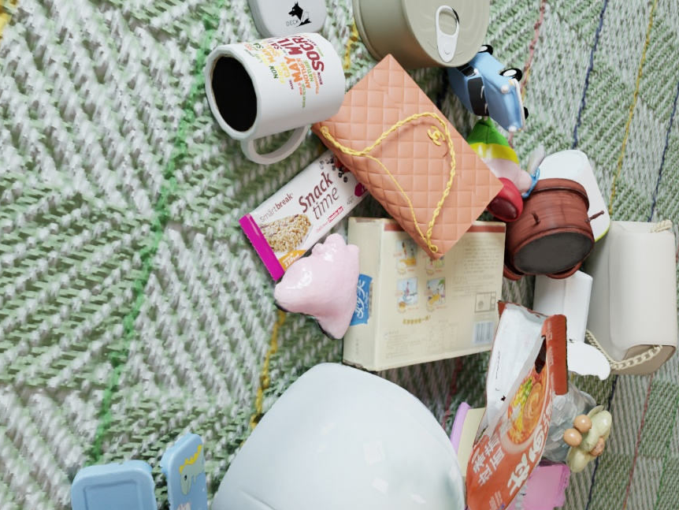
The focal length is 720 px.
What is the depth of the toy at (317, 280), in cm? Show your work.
Edges: (338, 233), (291, 312)
Real size ~ 8.7 cm
Apparent size = sqrt((338 - 291)**2 + (312 - 233)**2) = 92 px
Depth = focal length * real size / apparent size = 720 * 8.7 / 92 = 68.1 cm
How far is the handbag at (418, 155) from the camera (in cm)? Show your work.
Edges: (349, 89), (472, 223)
Real size ~ 17.7 cm
Apparent size = sqrt((472 - 349)**2 + (223 - 89)**2) = 182 px
Depth = focal length * real size / apparent size = 720 * 17.7 / 182 = 70.0 cm
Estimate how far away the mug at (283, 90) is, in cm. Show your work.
Edges: (205, 90), (345, 90)
Real size ~ 11.9 cm
Apparent size = 345 - 205 = 140 px
Depth = focal length * real size / apparent size = 720 * 11.9 / 140 = 61.2 cm
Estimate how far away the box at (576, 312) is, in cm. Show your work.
Edges: (577, 270), (599, 379)
Real size ~ 14.7 cm
Apparent size = sqrt((599 - 577)**2 + (379 - 270)**2) = 111 px
Depth = focal length * real size / apparent size = 720 * 14.7 / 111 = 95.4 cm
